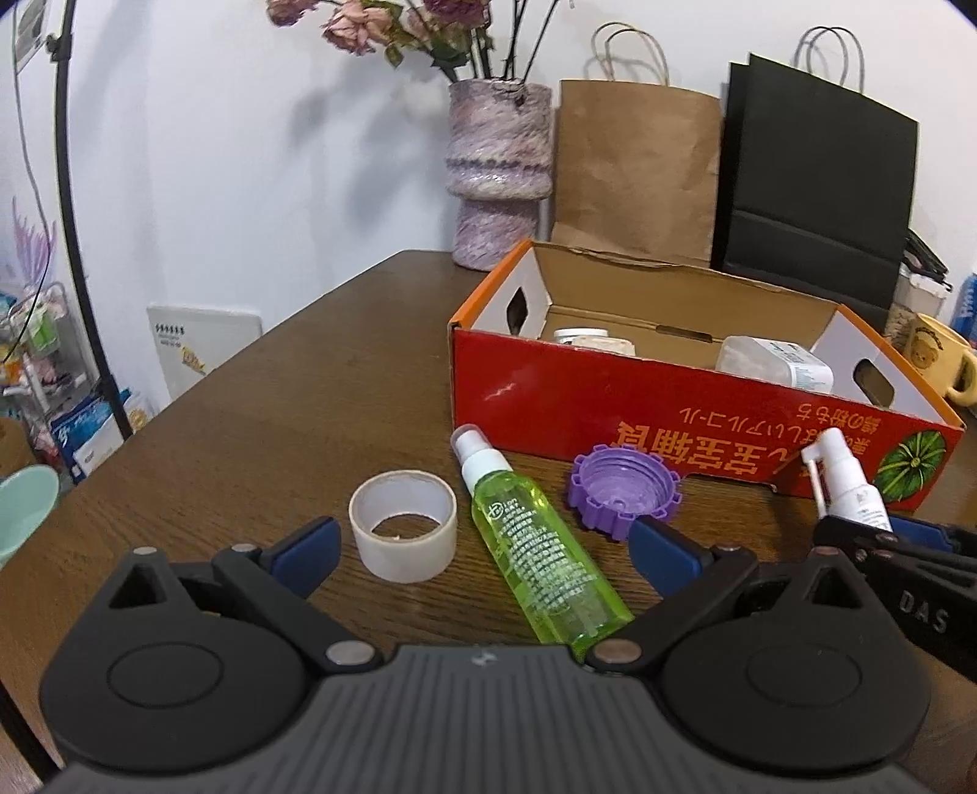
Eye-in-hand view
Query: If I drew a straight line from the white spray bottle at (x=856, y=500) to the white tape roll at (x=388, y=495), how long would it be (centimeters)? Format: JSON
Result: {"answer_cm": 21.1}
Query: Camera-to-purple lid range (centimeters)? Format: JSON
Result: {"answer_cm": 21.4}
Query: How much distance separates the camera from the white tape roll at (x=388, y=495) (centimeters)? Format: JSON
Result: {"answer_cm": 19.8}
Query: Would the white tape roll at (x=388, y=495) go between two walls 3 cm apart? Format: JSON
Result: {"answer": false}
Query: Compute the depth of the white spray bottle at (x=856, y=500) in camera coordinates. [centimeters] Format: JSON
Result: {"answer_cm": 14.7}
